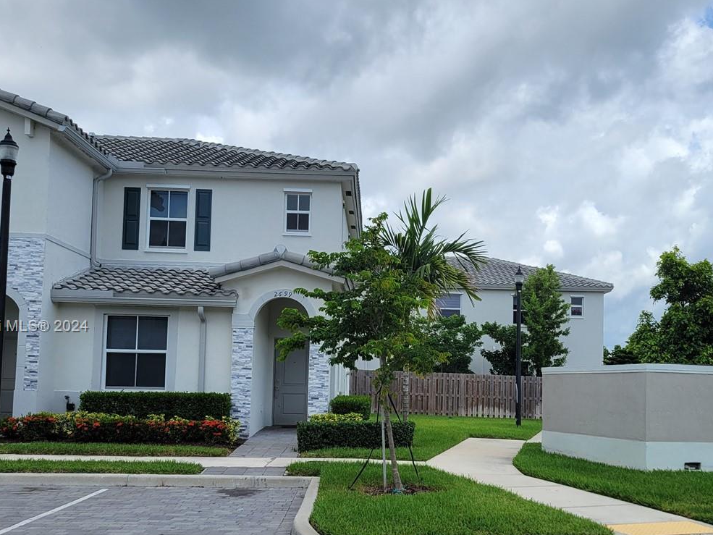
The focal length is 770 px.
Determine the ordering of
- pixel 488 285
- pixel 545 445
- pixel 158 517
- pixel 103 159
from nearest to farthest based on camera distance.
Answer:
pixel 158 517 < pixel 545 445 < pixel 103 159 < pixel 488 285

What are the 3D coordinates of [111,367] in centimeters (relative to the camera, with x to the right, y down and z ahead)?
(-571, 238, 1871)

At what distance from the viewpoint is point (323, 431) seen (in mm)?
15643

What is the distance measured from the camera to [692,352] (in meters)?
21.9

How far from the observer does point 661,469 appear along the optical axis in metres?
13.0

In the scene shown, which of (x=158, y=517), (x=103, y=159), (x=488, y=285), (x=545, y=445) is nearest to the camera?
(x=158, y=517)

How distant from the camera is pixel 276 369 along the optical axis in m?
21.1

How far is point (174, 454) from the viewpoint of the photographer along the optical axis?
15.3 meters

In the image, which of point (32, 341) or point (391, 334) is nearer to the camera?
point (391, 334)

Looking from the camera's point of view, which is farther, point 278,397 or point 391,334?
point 278,397

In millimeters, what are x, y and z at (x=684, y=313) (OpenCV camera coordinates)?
(9691, 1332, 22054)

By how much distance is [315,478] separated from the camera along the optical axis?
12359 millimetres

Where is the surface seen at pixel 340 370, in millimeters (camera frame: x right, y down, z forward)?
(-445, 2986, 22391)

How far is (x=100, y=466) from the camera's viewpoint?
13472 mm

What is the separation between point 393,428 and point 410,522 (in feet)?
22.8

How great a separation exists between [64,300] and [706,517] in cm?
1450

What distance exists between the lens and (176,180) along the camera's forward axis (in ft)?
69.8

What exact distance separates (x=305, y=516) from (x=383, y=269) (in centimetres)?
397

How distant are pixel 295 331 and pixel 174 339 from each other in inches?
301

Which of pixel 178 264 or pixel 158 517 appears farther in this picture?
pixel 178 264

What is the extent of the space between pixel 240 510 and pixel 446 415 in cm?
2038

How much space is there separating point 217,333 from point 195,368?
3.13 feet

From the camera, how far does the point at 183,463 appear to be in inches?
543
